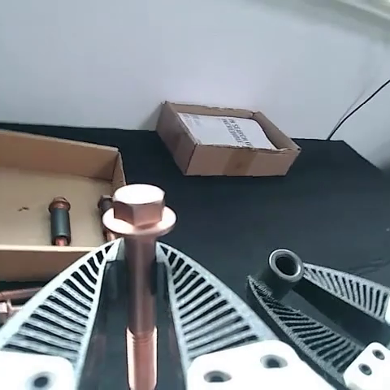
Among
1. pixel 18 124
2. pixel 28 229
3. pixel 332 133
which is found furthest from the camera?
pixel 332 133

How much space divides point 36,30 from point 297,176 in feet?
1.416

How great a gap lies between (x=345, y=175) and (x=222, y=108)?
0.877ft

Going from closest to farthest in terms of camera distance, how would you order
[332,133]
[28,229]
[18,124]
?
1. [28,229]
2. [18,124]
3. [332,133]

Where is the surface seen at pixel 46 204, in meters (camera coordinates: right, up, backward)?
(-0.145, -0.009, -0.352)

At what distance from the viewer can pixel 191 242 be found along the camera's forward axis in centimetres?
39.6

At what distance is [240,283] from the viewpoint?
379 millimetres

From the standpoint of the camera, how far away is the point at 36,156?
0.367 meters

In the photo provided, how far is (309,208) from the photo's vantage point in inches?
21.51

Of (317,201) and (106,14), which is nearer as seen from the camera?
(106,14)

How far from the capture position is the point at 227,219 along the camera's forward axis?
0.452 metres

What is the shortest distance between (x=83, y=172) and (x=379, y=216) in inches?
18.34

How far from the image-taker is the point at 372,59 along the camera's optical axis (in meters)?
0.653

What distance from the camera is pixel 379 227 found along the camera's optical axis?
0.578 meters

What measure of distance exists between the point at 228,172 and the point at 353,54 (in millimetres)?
307

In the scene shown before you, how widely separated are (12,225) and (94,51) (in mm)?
236

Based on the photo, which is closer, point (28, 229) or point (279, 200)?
point (28, 229)

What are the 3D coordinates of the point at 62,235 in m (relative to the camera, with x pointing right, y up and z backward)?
(-0.115, -0.035, -0.314)

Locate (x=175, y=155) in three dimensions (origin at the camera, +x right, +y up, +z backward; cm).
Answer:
(-2.8, 5.5, -50.9)

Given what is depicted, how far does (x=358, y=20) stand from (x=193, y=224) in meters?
0.418

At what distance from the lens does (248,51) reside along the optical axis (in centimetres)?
53.3

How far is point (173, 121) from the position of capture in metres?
0.513

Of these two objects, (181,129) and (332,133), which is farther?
(332,133)
